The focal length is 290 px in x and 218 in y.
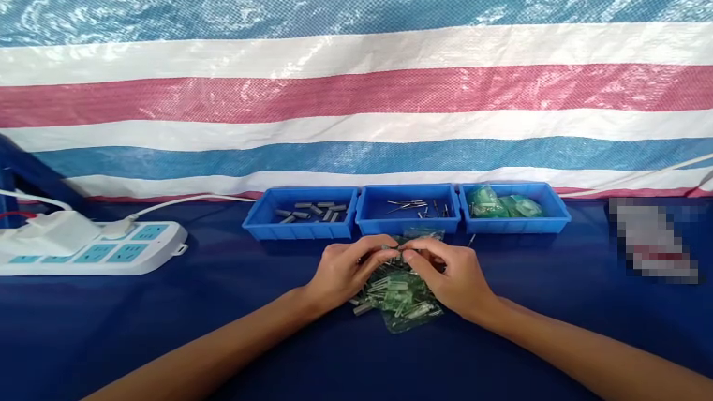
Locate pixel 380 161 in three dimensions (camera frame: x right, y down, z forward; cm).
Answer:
(3.5, -7.6, 43.1)

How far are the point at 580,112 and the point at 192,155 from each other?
551 mm

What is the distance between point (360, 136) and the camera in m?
0.405

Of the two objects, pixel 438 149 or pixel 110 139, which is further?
pixel 110 139

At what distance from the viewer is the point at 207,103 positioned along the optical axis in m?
0.391

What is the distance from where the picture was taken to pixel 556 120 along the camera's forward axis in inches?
12.80

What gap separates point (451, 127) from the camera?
360mm

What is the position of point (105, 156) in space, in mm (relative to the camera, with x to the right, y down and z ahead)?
(-386, -99, 542)

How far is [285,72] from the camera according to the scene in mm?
322

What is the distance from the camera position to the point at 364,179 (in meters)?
0.475

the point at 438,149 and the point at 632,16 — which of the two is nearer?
the point at 632,16

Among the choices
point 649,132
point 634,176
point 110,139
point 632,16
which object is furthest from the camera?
point 110,139

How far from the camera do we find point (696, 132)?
301 mm

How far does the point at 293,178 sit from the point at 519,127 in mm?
362

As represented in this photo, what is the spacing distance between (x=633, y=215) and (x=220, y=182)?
2.236 ft

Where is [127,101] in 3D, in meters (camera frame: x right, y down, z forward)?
(-0.292, -0.175, 0.424)

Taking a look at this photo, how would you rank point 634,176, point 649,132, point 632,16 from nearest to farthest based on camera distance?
point 632,16
point 649,132
point 634,176

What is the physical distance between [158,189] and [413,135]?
1.530 feet

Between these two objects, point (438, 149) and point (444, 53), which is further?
point (438, 149)

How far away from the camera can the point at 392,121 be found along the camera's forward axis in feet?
1.206

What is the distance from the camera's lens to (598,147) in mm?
345

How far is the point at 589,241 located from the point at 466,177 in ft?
1.012

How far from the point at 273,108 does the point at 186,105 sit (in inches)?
4.98
